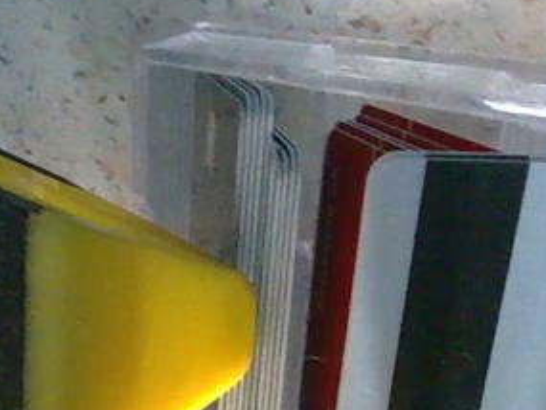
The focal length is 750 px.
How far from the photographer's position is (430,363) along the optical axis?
0.283ft

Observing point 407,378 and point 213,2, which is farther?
point 213,2

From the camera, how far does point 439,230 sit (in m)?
0.083

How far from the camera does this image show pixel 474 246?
83mm

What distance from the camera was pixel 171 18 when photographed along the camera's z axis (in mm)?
167

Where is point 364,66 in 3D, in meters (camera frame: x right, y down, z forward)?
(0.018, -0.027, 0.150)

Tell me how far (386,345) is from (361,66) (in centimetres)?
7.8

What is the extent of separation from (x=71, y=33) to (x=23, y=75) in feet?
0.060

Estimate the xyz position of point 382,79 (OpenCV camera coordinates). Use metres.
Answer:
(0.021, -0.024, 0.147)

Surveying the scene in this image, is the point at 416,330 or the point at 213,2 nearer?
the point at 416,330

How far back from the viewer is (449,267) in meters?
0.084

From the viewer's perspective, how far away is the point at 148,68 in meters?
0.172

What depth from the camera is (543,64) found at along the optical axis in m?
0.137

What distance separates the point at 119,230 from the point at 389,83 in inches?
2.90

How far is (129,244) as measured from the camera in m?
0.087

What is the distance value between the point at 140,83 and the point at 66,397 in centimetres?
10.4

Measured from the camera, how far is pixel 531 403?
90mm

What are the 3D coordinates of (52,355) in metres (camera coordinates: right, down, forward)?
(-0.024, 0.016, 0.080)

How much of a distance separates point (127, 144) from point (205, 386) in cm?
9.1
